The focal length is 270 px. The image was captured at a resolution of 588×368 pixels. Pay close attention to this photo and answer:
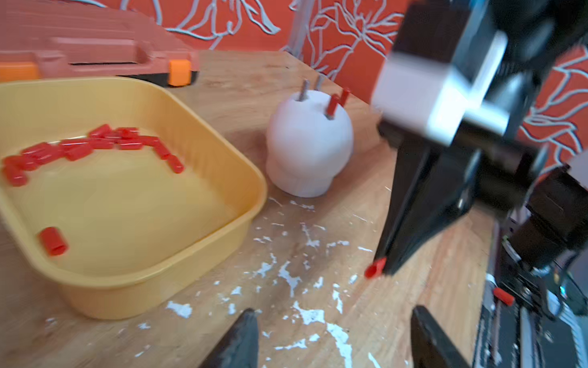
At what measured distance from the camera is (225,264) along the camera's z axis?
27.6 cm

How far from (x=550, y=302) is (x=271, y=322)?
0.40 m

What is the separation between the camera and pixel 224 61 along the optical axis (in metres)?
0.64

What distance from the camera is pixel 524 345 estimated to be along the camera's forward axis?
0.29m

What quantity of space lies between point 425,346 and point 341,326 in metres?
0.20

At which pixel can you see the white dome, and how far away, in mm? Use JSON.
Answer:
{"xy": [309, 150], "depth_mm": 315}

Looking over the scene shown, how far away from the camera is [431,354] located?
72 mm

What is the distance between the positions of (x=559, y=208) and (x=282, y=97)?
1.688 ft

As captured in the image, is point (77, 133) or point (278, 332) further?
point (77, 133)

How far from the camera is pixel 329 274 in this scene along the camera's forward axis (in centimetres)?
29.6

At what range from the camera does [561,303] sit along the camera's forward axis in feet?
1.15

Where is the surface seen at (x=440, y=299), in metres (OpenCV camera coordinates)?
(0.176, 0.128, 0.308)

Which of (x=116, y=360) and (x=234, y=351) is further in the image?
(x=116, y=360)

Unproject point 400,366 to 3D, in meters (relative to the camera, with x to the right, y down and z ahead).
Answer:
(0.099, 0.155, 0.243)

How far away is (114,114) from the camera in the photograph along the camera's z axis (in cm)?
35.3

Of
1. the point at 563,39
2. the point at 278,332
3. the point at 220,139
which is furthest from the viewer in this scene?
the point at 220,139

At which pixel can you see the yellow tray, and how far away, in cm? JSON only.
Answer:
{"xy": [257, 189], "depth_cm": 27.8}

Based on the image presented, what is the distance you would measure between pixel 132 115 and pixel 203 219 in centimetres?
16.6

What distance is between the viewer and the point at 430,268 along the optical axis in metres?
0.34
